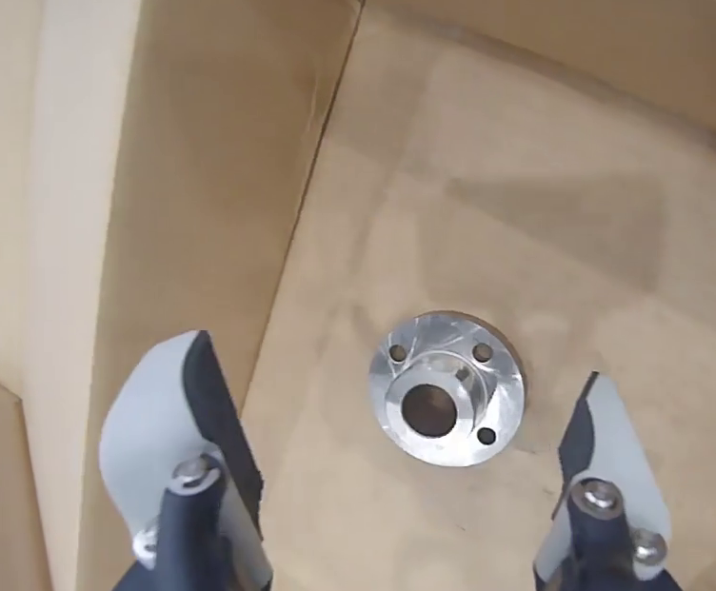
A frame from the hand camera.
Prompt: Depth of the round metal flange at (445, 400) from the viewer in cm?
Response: The round metal flange at (445, 400) appears at a camera distance of 14.1 centimetres.

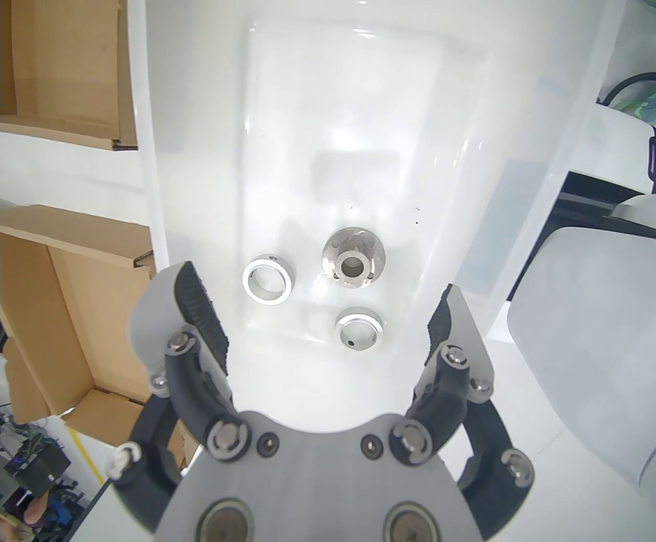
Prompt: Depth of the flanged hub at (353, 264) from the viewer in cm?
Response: The flanged hub at (353, 264) appears at a camera distance of 20.8 centimetres.

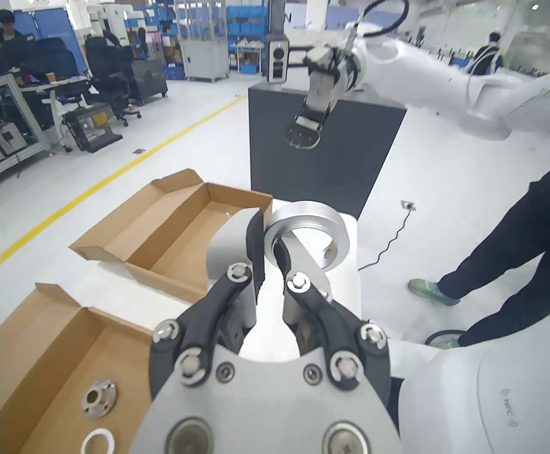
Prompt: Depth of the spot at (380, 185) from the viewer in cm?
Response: The spot at (380, 185) appears at a camera distance of 206.1 centimetres.

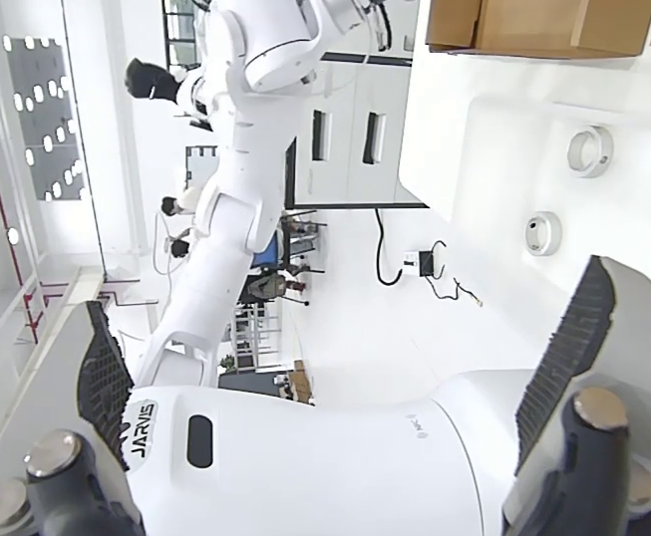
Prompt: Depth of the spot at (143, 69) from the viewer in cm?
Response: The spot at (143, 69) appears at a camera distance of 207.4 centimetres.

